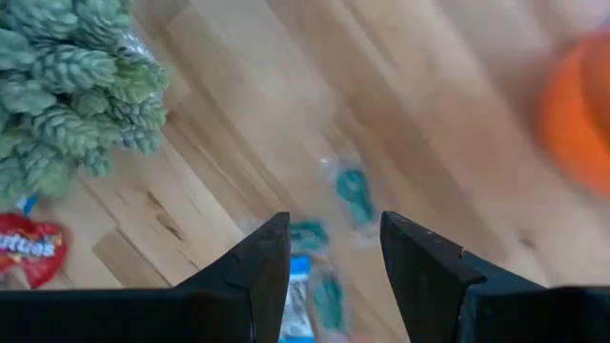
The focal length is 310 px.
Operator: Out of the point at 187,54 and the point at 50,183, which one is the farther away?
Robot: point at 187,54
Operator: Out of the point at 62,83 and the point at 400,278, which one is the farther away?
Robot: point at 62,83
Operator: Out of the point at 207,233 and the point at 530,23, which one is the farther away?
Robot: point at 207,233
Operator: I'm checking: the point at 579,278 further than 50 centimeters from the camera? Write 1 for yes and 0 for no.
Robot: 0
